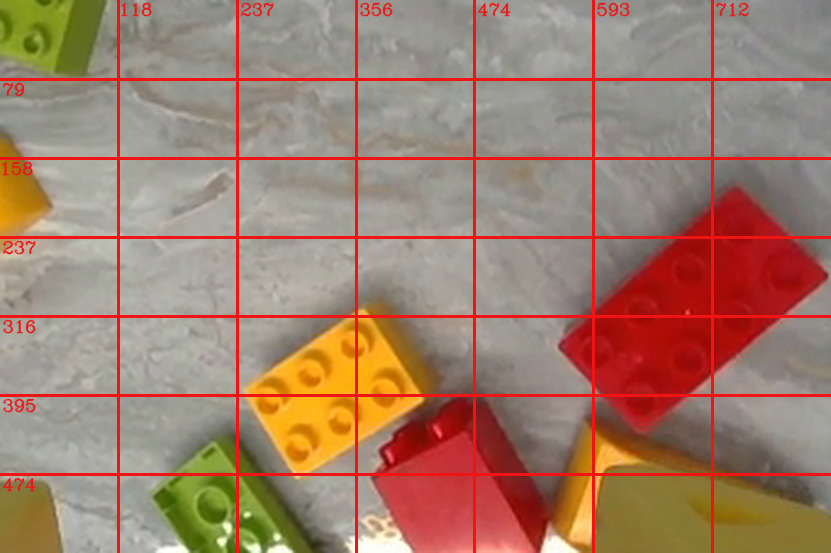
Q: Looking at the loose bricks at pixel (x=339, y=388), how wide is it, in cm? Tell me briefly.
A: To fit around the loose bricks at pixel (x=339, y=388), the fingers should spread 3.2cm.
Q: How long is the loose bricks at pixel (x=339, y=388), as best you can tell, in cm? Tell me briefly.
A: The longest measurement of the loose bricks at pixel (x=339, y=388) is around 5.1cm.
